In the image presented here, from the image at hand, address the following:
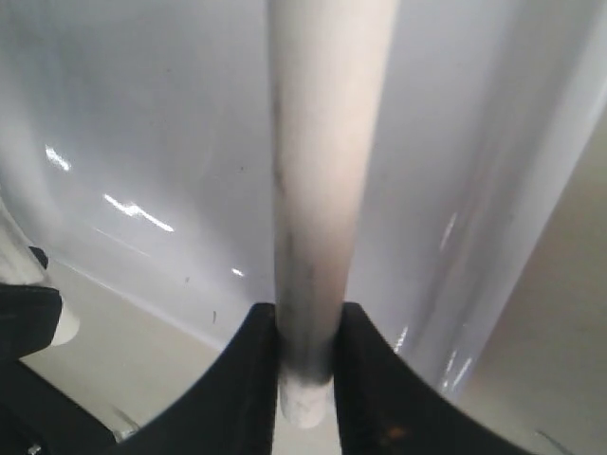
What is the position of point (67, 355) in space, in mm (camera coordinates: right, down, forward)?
(-149, 93, 300)

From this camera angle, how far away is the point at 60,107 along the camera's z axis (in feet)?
0.57

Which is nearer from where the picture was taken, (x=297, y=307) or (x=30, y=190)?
(x=297, y=307)

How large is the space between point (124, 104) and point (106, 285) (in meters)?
0.11

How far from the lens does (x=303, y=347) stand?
102 mm

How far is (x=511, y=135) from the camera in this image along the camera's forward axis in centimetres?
9.9

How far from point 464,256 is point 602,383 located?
0.05 meters

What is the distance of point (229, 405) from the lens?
0.07m

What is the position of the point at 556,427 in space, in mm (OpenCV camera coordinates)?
(73, 62, 135)

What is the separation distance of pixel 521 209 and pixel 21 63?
172 millimetres

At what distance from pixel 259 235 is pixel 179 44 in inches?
2.48

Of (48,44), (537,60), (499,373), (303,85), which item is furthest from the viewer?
(48,44)

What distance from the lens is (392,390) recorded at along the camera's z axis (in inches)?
3.05

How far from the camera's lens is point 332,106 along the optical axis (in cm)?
6.2

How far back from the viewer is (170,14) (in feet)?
0.42

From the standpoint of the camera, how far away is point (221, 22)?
121mm

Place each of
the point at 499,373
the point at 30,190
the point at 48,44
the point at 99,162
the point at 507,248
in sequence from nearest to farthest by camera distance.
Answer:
the point at 507,248, the point at 499,373, the point at 48,44, the point at 99,162, the point at 30,190

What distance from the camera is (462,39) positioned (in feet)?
0.31

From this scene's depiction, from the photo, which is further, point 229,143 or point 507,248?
point 229,143

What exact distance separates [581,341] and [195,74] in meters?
0.12

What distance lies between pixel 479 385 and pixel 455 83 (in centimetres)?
9.1

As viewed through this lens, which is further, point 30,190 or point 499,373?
point 30,190

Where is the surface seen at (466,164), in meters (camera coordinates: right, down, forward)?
(0.038, -0.011, 0.108)
